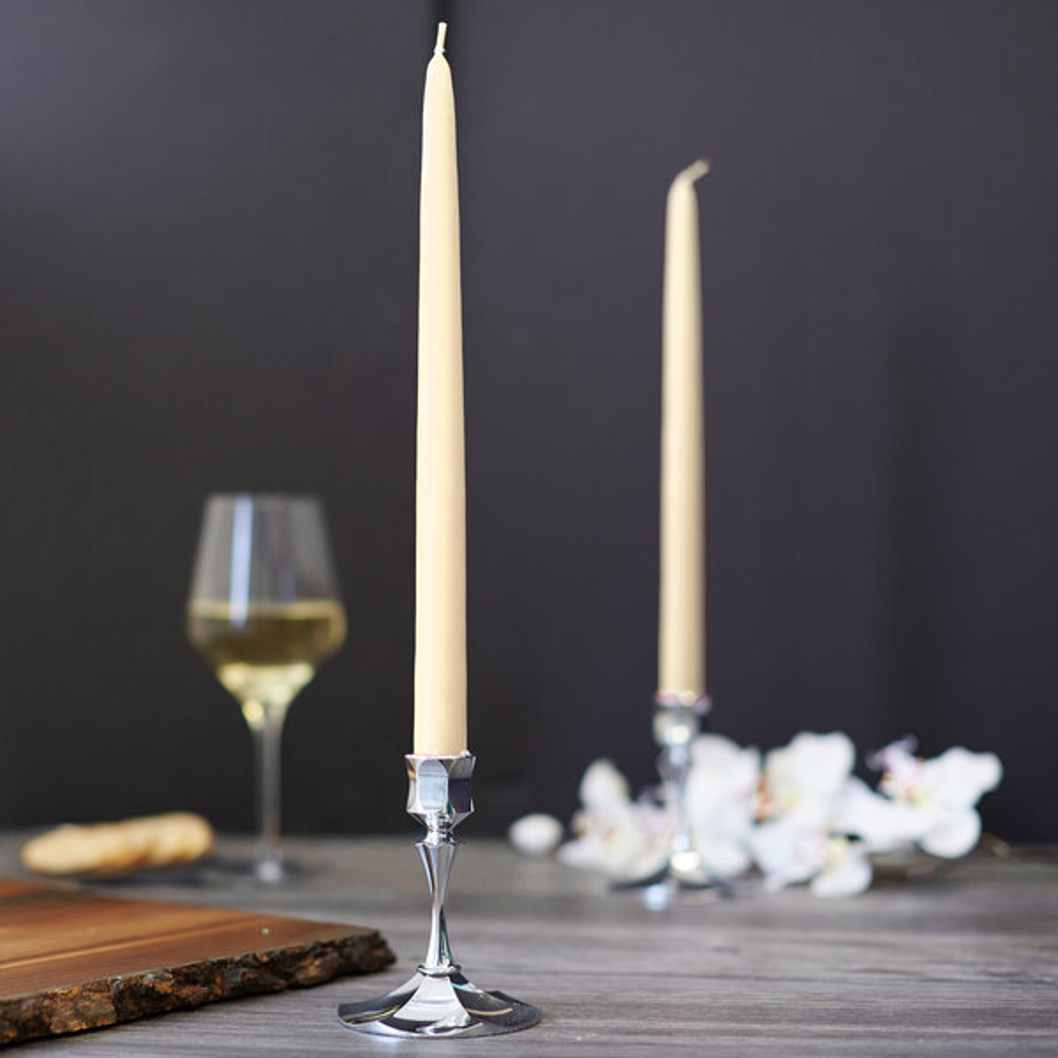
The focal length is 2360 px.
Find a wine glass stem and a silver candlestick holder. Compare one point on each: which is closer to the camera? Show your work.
Wine glass stem: at (267, 783), depth ≈ 140.0 cm
Silver candlestick holder: at (438, 972), depth ≈ 95.5 cm
Compare the depths: 95.5 < 140.0
Answer: silver candlestick holder
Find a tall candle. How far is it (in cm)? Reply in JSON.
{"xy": [441, 436], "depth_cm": 93.2}
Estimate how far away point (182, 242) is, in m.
1.582
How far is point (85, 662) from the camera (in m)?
1.564
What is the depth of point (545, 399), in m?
1.549
